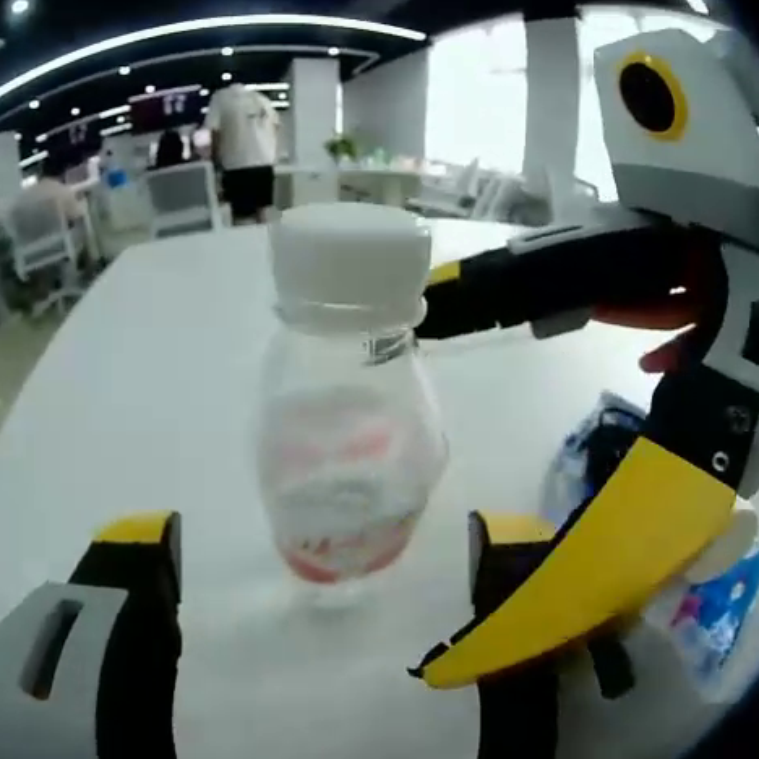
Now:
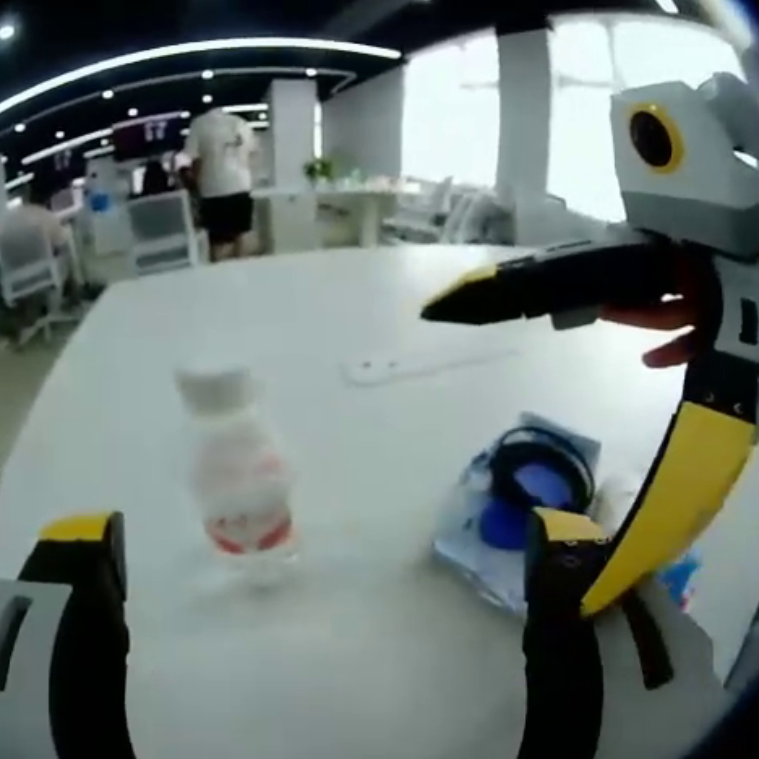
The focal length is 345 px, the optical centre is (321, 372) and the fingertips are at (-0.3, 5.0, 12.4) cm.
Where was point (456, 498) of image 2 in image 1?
[555, 488]
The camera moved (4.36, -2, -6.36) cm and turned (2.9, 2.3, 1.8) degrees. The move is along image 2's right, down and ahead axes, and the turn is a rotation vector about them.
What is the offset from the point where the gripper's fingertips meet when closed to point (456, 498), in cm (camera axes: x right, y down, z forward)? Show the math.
In image 1: (555, 488)
Lens distortion: too large to triangulate
Estimated depth: about 26.5 cm
Right of the camera: about 11.6 cm
Down from the camera: about 10.8 cm
Offset = (right, down, depth) - fingertips = (11.6, 10.8, 26.5) - (-0.3, 5.0, 12.4) = (11.9, 5.8, 14.1) cm
Between the fingers? no
